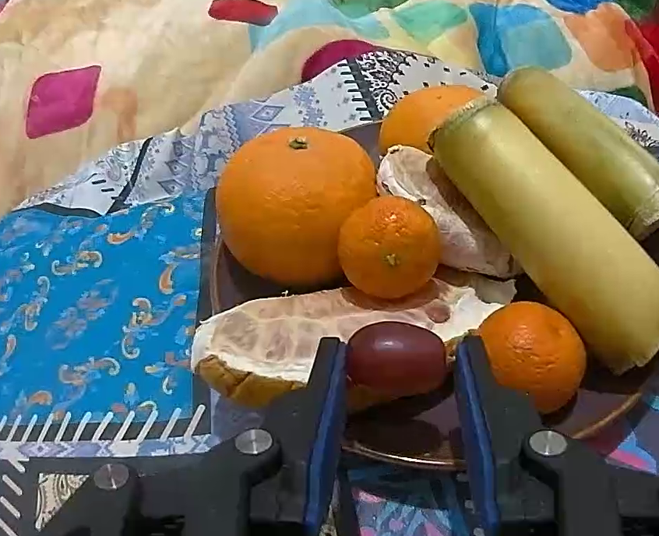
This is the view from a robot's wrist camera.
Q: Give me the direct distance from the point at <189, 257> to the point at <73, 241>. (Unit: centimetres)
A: Taking depth into account, the point at <189, 257> and the point at <73, 241> are 7.4 cm apart.
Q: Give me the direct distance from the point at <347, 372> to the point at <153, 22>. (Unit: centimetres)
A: Taking depth into account, the point at <347, 372> and the point at <153, 22> are 52.5 cm apart.
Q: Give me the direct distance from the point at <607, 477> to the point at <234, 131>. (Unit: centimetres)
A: Taking depth into account, the point at <607, 477> and the point at <234, 131> are 36.3 cm apart.
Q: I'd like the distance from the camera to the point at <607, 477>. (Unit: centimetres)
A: In this image, the depth of the point at <607, 477> is roughly 6.2 cm.
